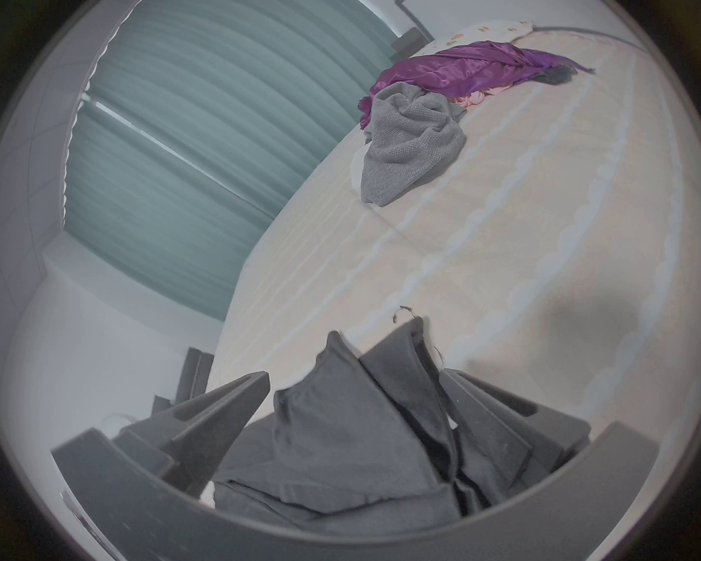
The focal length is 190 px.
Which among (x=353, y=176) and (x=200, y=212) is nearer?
(x=353, y=176)

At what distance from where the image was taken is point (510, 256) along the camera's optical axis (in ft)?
0.376

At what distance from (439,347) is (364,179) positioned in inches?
10.76

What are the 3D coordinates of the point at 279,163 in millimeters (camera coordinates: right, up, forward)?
(-512, 856, 1200)

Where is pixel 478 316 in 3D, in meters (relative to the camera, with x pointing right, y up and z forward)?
(0.091, -0.025, 0.117)

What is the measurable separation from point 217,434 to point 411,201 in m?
0.268

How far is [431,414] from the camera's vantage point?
10.4 cm

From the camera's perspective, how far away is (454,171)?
193mm

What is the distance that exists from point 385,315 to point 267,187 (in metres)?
1.498

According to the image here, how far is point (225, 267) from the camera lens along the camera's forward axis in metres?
1.673

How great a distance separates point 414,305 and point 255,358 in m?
0.364

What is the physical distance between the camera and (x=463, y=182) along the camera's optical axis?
6.91 inches

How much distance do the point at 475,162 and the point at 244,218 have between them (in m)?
1.646

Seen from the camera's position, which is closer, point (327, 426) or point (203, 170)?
point (327, 426)

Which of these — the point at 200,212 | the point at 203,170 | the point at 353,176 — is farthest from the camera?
the point at 200,212

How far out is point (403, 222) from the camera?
0.717ft

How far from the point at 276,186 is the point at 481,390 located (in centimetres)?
158.3

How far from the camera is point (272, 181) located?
127.2 centimetres

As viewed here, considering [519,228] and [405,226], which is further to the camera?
[405,226]

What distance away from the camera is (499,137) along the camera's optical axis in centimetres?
15.8

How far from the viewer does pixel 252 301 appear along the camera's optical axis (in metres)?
0.590

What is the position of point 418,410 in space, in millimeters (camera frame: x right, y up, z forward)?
(48, -91, 112)

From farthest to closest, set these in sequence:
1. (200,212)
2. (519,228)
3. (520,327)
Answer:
(200,212), (519,228), (520,327)
